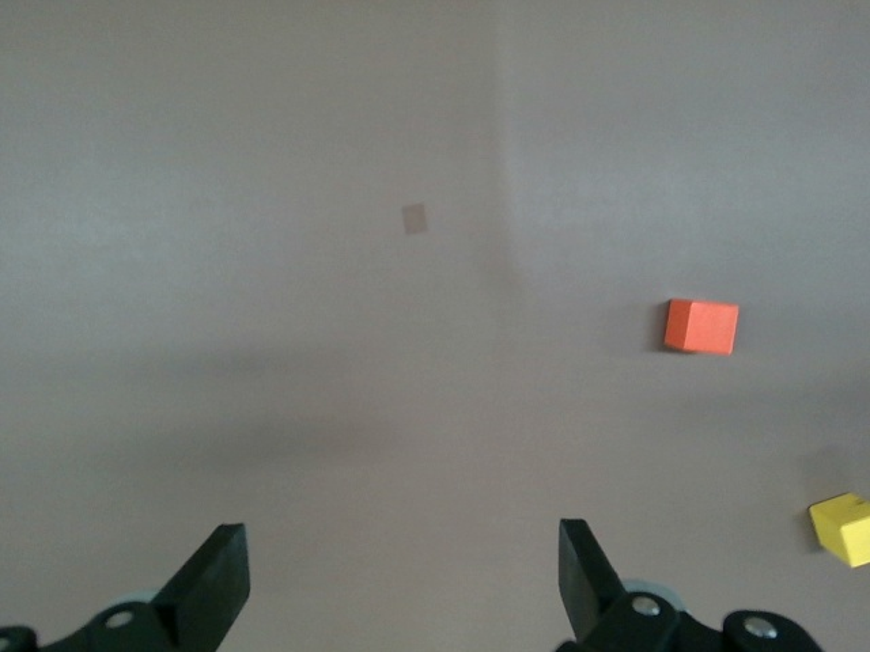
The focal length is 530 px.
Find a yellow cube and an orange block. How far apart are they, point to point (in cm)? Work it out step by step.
Yellow cube: pixel (840, 519), depth ≈ 55.2 cm
Orange block: pixel (702, 326), depth ≈ 51.7 cm
Gap across the image ≈ 26.2 cm
Depth gap = 55.2 − 51.7 = 3.5 cm
Distance = √(gap across the image² + depth gap²) = √(26.2² + 3.5²) = 26.4 cm
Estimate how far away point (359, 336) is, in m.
0.566
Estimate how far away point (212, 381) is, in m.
0.571
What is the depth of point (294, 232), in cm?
55.4
